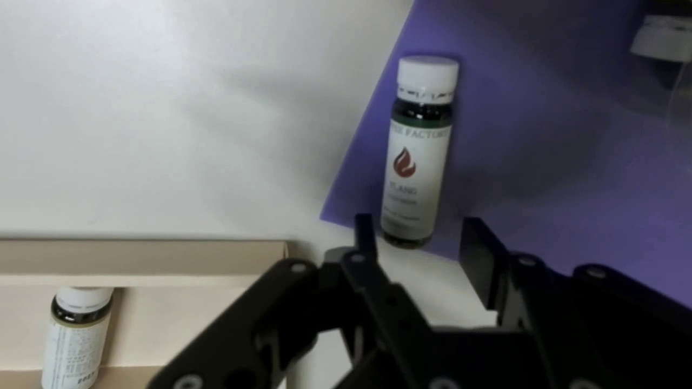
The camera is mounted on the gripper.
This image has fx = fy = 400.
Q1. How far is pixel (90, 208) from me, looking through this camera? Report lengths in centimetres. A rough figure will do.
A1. 17 cm

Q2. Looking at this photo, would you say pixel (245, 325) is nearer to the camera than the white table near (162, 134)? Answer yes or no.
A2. Yes

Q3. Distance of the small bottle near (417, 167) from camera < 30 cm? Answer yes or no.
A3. Yes

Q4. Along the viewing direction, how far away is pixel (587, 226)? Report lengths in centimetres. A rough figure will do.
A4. 21 cm

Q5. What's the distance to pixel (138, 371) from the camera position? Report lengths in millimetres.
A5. 221 mm

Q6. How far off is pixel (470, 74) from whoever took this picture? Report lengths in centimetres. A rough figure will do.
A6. 16 cm

